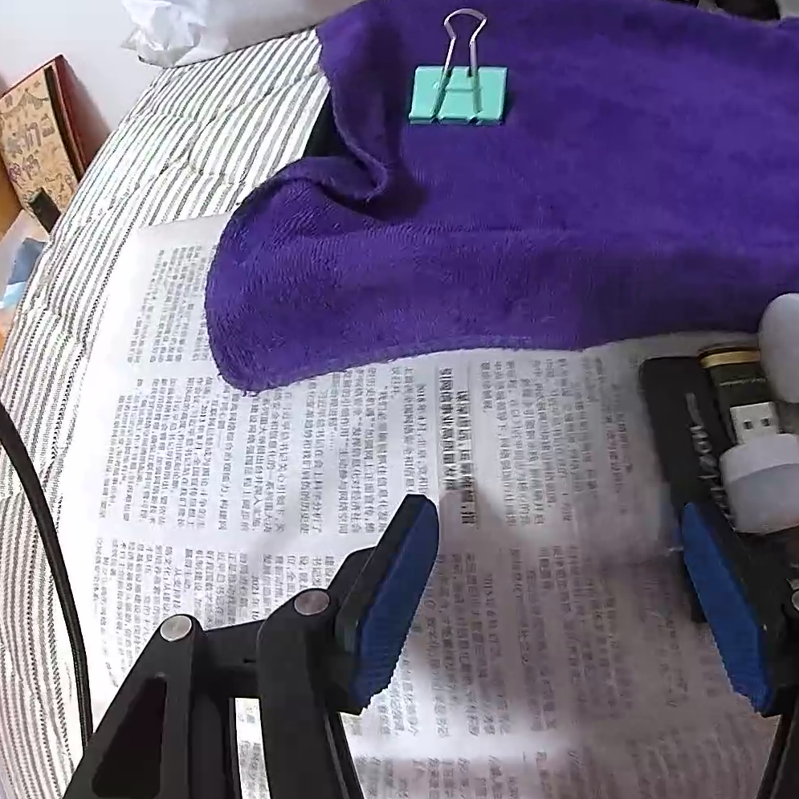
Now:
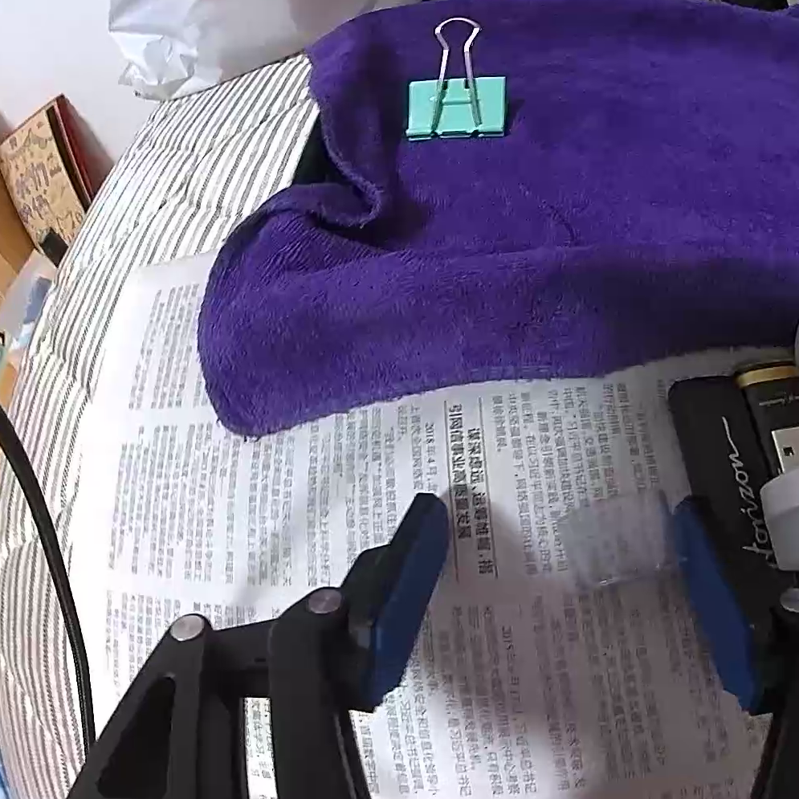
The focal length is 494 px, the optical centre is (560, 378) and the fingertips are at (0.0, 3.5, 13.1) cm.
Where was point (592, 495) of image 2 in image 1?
[568, 456]
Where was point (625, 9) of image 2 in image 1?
[623, 11]
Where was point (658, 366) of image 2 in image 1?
[632, 344]
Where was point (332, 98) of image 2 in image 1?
[342, 77]
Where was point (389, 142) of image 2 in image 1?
[392, 123]
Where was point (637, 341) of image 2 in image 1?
[615, 320]
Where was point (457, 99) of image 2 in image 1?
[459, 86]
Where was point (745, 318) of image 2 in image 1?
[714, 305]
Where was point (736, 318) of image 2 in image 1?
[706, 305]
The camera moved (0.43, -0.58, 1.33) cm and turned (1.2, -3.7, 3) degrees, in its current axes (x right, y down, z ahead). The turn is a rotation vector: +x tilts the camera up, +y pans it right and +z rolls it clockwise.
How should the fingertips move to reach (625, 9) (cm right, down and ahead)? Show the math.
Same point in image 1: (623, 11)
Lens distortion: too large to triangulate
Estimated depth ≈ 22.0 cm
Right of the camera ≈ 3.7 cm
Down from the camera ≈ -20.9 cm
From the fingertips = (right, down, depth) − fingertips = (3.7, -20.9, 22.0) − (0.0, 3.5, 13.1) = (3.7, -24.4, 8.9) cm
Would closing now pinch that exact spot? no
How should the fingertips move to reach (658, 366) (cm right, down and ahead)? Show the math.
Same point in image 1: (632, 344)
Lens distortion: small
Corrected for the turn = (632, 344) rotated by (-1.2, 3.7, -3) degrees = (663, 349)
Shift in y = 349 − 366 = -17 px
Pixels from centre = 349 − 378 = -29 px
Depth = (focal length × move down − pixels from centre × move ahead) / shift = (494 × (-0.58) − (-29) × 1.33) / (-17) = (-286.52 − (-38.57)) / (-17) = -247.95 / (-17) = 14.6 cm
Right of the camera = (x − centre x) × depth / focal length = (658 − 560) × 14.6 / 494 = 2.9 cm
Down from the camera = (y − centre y) × depth / focal length = (366 − 378) × 14.6 / 494 = -0.4 cm
From the fingertips = (right, down, depth) − fingertips = (2.9, -0.4, 14.6) − (0.0, 3.5, 13.1) = (2.9, -3.9, 1.5) cm
Would closing now pinch that exact spot? no
